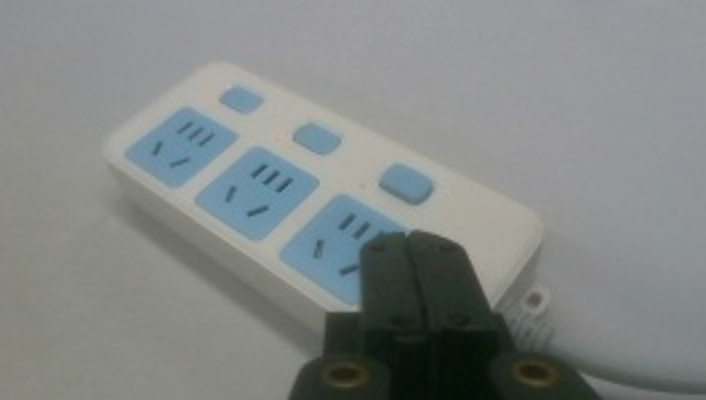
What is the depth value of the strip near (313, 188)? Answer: ~20.9cm
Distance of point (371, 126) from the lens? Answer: ~27.0cm
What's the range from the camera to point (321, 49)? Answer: ~30.9cm
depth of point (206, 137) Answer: ~23.1cm
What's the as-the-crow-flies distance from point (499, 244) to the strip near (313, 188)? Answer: ~6.8cm
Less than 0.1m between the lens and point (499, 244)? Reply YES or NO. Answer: NO
